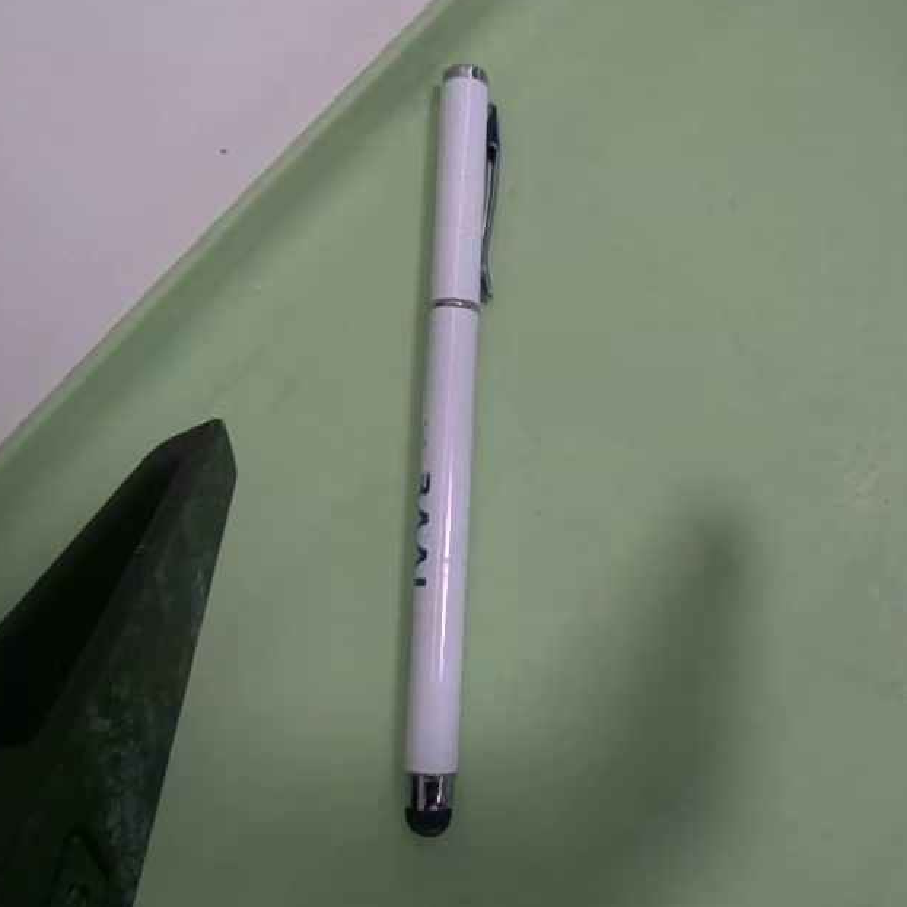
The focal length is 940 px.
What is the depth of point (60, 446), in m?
0.18
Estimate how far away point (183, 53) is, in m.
0.20
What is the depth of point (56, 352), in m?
0.19
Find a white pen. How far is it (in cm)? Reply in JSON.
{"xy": [468, 114], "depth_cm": 17.7}
